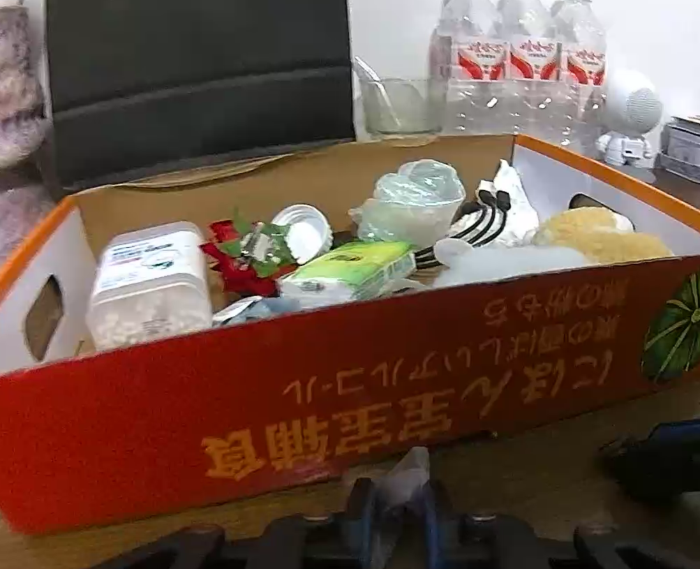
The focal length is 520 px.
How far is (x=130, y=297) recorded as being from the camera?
24.4 cm

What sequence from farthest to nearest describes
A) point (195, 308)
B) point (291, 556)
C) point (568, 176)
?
1. point (568, 176)
2. point (195, 308)
3. point (291, 556)

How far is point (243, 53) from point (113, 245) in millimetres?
196

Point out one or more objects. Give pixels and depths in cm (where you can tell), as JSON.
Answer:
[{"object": "orange box", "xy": [333, 401], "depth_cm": 15.9}, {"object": "small clear wrapper", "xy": [411, 467]}]

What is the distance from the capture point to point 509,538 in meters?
0.08

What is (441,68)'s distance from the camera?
1.646ft

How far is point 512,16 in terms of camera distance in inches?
19.16

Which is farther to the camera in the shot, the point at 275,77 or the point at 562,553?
the point at 275,77

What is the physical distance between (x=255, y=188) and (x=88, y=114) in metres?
0.17

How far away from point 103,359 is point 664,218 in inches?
10.44

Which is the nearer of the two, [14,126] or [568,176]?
[568,176]

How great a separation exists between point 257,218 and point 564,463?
0.26 metres

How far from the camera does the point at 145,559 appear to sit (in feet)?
0.25

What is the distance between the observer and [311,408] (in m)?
0.16

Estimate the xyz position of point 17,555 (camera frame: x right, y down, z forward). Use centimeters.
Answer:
(-13.1, 9.5, 14.9)

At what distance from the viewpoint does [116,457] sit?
0.490 ft

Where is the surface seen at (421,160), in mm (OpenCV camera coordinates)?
(46, -84, 340)

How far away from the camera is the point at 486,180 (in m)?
0.39
